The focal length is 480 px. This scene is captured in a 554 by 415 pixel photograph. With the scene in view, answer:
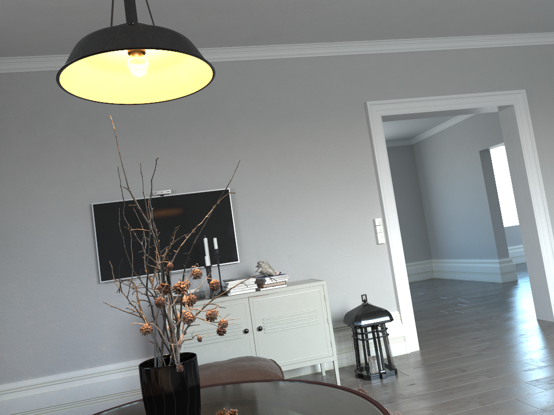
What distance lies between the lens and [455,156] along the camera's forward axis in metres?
8.20

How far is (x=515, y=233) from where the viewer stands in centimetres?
980

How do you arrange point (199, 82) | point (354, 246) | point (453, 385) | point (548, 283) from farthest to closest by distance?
1. point (548, 283)
2. point (354, 246)
3. point (453, 385)
4. point (199, 82)

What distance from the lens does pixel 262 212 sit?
3.97 meters

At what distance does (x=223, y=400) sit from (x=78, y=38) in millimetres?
2803

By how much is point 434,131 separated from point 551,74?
3.94m

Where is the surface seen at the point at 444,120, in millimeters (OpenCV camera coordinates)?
(2848, -1419, 8134)

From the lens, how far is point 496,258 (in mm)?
7468

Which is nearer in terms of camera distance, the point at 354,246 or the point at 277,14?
the point at 277,14

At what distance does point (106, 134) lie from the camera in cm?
377

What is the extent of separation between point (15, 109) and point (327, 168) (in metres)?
2.51

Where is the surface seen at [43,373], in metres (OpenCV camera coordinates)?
(-1.70, 1.23, 3.49)

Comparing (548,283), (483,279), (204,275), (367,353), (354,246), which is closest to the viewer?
(367,353)

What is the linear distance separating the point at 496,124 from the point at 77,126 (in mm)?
5905

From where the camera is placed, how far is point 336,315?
400 centimetres

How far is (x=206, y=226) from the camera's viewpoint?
3818mm

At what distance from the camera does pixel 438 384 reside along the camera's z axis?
3172 millimetres

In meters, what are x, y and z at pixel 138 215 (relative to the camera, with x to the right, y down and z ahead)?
(-1.07, 0.08, 3.72)

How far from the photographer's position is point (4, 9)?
9.74ft

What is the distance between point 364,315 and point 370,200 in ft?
3.63

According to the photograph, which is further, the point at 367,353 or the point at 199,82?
the point at 367,353

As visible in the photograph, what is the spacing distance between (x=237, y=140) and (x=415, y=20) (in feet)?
5.82

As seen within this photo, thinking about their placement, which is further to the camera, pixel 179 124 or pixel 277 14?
pixel 179 124
